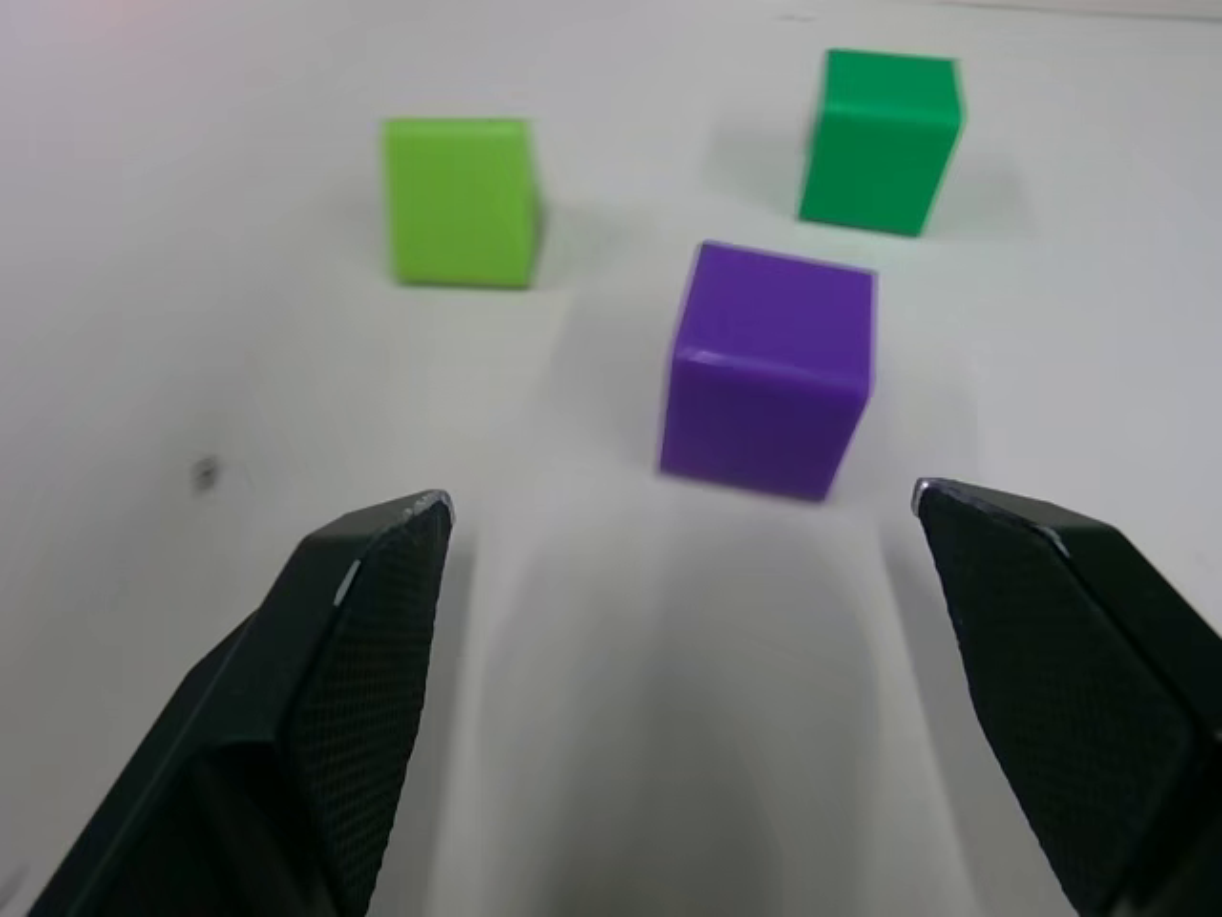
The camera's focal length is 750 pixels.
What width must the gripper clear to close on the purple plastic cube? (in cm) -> Close to 2.9 cm.
